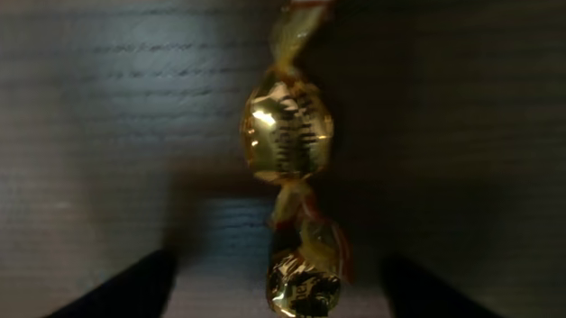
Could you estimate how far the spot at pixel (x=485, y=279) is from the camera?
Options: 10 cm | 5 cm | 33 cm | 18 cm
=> 10 cm
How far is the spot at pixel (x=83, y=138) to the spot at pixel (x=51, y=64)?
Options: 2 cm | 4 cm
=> 2 cm
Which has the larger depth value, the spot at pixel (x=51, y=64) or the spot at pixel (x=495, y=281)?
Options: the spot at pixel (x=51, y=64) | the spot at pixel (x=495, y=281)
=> the spot at pixel (x=495, y=281)
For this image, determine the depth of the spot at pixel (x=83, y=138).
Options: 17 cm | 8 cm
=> 8 cm
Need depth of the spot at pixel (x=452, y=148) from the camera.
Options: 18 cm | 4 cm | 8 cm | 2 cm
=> 8 cm
